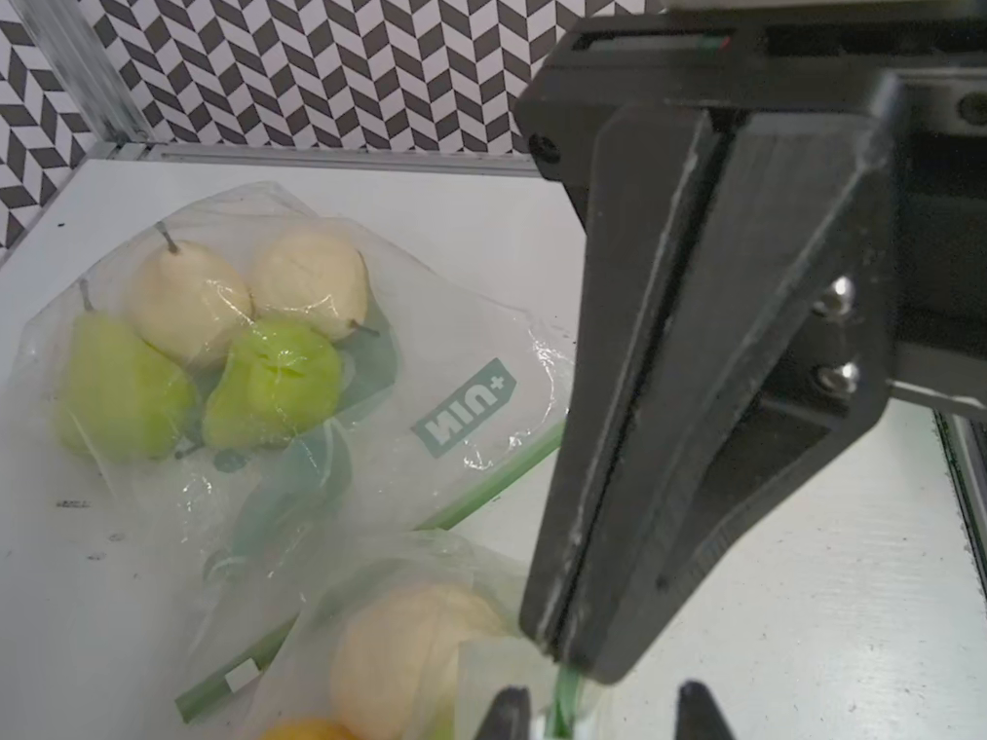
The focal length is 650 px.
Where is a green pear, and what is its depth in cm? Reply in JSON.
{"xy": [127, 393], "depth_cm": 37.2}
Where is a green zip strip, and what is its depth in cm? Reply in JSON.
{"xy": [198, 702], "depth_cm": 33.2}
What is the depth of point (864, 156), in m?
0.09
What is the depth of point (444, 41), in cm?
56.6
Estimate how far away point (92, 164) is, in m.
0.61
